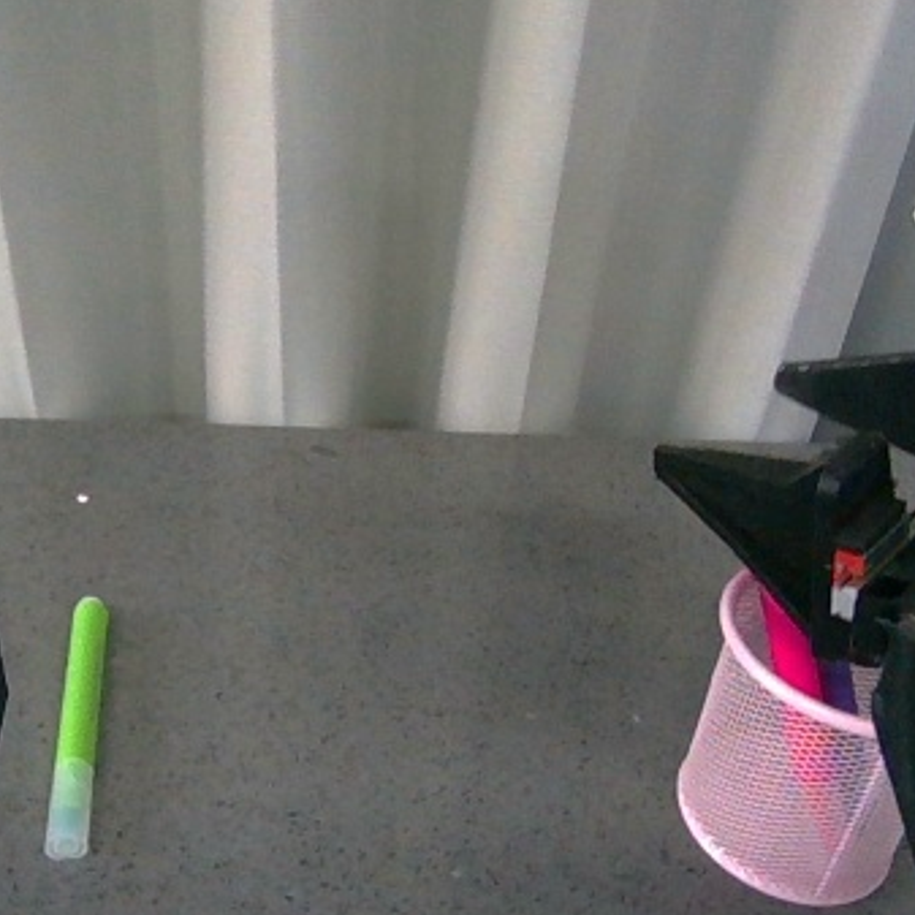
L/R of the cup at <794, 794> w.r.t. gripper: right
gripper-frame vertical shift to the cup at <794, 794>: 22.4cm down
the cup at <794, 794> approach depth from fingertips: 18.2cm
